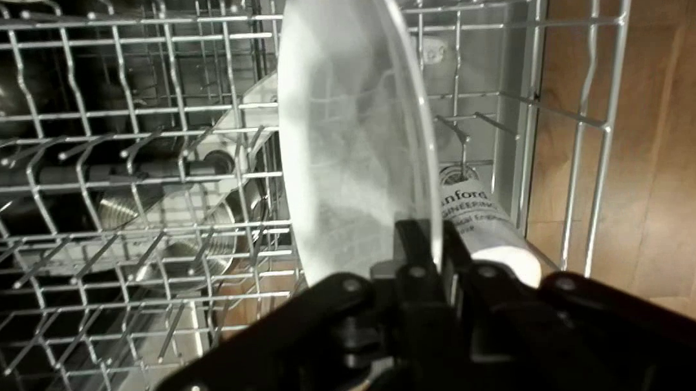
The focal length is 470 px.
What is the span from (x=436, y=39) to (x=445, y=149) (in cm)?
9.7

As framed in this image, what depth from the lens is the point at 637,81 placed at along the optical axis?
1023 millimetres

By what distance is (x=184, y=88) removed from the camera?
0.428 meters

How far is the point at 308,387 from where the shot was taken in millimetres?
108

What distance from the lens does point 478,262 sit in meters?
0.136

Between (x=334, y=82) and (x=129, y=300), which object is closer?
(x=334, y=82)

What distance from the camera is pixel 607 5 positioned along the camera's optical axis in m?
0.966

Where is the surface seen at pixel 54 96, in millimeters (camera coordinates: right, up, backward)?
(-263, 89, -425)

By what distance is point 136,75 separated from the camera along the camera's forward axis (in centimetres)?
42.1

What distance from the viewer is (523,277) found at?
0.356m

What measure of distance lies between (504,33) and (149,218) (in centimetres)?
36.7

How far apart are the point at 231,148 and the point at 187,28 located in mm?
108

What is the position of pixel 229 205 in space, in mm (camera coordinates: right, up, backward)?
(-118, -10, -473)

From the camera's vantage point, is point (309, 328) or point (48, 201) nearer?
point (309, 328)

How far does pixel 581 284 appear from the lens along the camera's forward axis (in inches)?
4.73

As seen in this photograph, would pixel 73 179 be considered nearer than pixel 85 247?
Yes

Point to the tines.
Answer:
[96, 260]
